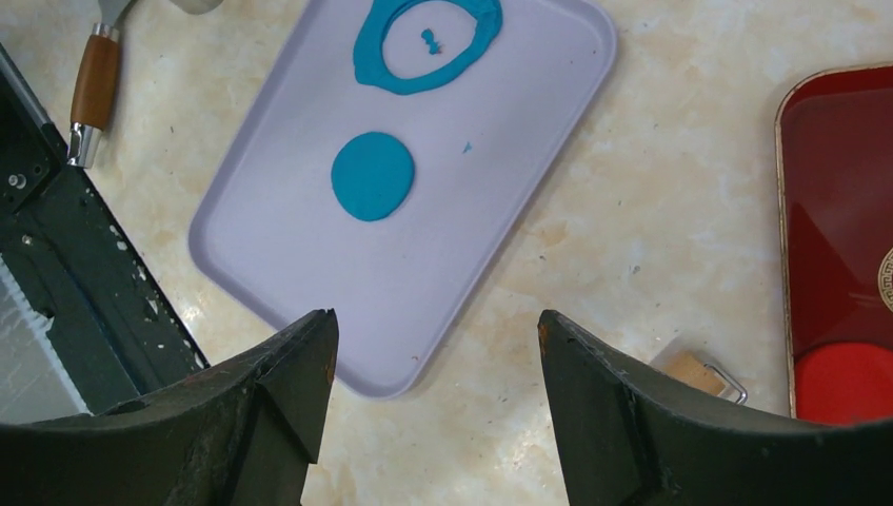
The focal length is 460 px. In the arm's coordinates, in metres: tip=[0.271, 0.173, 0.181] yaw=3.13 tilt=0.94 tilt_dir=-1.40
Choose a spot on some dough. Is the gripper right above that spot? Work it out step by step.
Dough: at (373, 168)
Going straight down, the gripper lands at: (495, 298)
Offset right in the picture ≈ -0.088 m
Offset up in the picture ≈ 0.093 m
Picture right, in the arm's axes = (cos(yaw), sin(yaw)) = (cos(3.13), sin(3.13)) = (-1.000, 0.012)
Picture up, in the arm's axes = (-sin(yaw), cos(yaw)) = (-0.012, -1.000)
Move = offset right * picture right + offset up * picture up = -0.088 * (-1.000, 0.012) + 0.093 * (-0.012, -1.000) = (0.087, -0.094) m
Goal = tip + move = (0.271, 0.173) + (0.087, -0.094) = (0.358, 0.079) m
Distance to move = sqrt(0.087^2 + (-0.094)^2) = 0.128 m
Lined up (within 0.02 m)? 0.128 >= 0.02, so no
